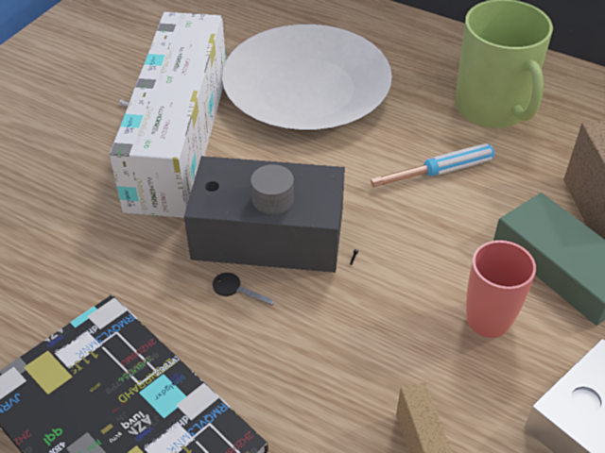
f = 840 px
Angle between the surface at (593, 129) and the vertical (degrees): 89
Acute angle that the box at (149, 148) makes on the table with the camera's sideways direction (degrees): 84
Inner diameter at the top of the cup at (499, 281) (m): 0.045
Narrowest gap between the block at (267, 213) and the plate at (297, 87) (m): 0.084
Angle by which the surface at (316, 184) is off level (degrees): 0
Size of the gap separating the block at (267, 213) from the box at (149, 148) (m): 0.013
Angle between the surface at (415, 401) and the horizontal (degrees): 0
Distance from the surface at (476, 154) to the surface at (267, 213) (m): 0.233
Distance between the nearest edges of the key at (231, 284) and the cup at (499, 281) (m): 0.159
